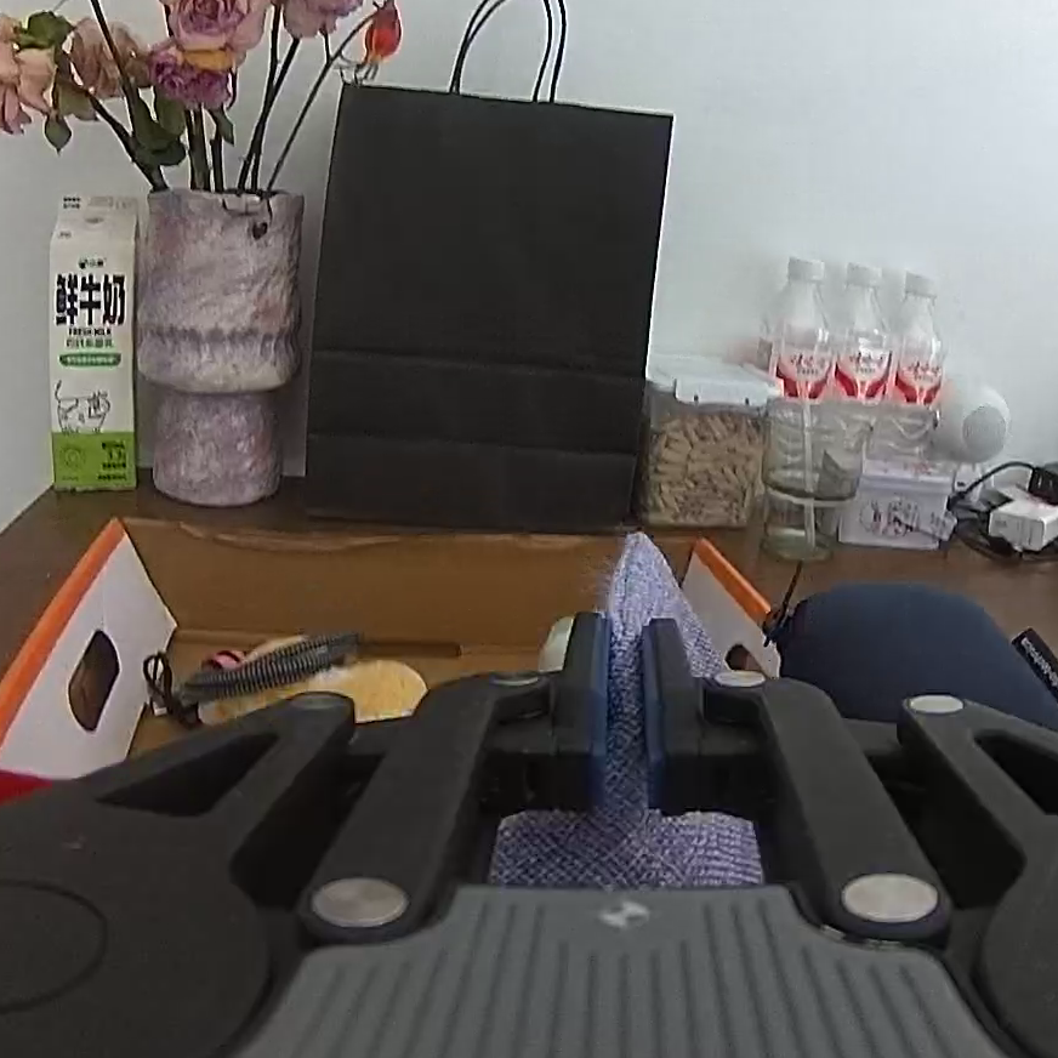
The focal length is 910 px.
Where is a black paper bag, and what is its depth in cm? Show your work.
Pixel: (476, 371)
Edge pixels: (315, 294), (647, 328)
Apparent size = √((647 - 315)² + (328 - 294)²) = 334 px
True size ≈ 24.8 cm
Distance = focal length · true size / apparent size = 910 · 24.8 / 334 = 67.6 cm
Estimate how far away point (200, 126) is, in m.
0.563
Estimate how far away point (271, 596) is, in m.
0.458
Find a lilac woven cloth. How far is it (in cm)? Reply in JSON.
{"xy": [610, 847], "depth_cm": 12.4}
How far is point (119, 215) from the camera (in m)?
0.610
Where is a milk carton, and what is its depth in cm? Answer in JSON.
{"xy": [91, 250], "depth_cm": 60.0}
